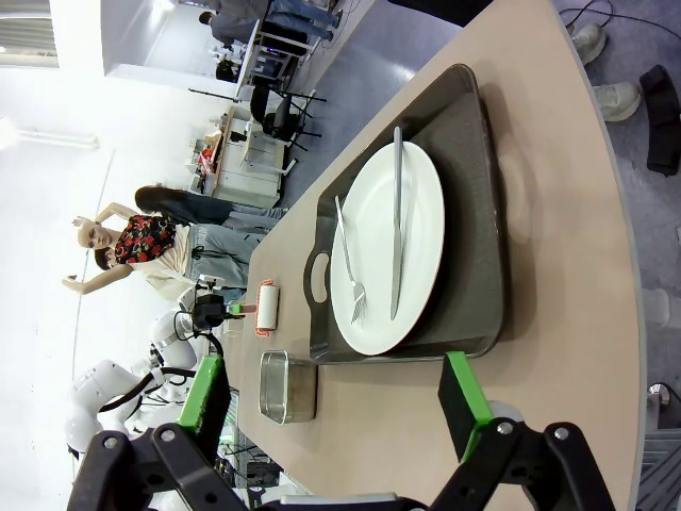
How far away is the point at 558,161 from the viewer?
0.263m

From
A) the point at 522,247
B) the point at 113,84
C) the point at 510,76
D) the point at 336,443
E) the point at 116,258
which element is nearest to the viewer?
the point at 522,247

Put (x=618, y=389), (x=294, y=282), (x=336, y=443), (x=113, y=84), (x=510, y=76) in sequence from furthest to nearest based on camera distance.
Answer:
(x=113, y=84), (x=294, y=282), (x=336, y=443), (x=510, y=76), (x=618, y=389)

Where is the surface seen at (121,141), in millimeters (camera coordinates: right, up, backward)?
(-3033, 1669, -4530)

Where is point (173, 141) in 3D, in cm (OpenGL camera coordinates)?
(-230.2, 166.0, -476.5)

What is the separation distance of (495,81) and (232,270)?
1795mm

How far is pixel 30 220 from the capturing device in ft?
13.121

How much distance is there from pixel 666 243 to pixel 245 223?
420.8 centimetres

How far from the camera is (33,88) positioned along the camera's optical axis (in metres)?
3.499

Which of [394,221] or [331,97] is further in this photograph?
[331,97]

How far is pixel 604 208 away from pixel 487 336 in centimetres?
14.0

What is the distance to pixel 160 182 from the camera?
4945 millimetres

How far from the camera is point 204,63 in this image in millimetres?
4493

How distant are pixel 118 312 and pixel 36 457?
257.9 centimetres

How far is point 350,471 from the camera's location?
474 millimetres

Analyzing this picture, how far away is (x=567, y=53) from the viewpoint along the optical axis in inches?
9.97

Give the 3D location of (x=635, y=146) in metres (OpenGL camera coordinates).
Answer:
(0.905, 0.357, -0.902)

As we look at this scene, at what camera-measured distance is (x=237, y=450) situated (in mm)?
1925

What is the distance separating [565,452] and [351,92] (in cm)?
323.7

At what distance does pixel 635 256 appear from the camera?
20.1cm

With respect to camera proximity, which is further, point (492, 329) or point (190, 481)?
point (492, 329)

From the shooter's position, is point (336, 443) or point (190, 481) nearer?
point (190, 481)

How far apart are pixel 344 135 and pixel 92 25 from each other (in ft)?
10.273
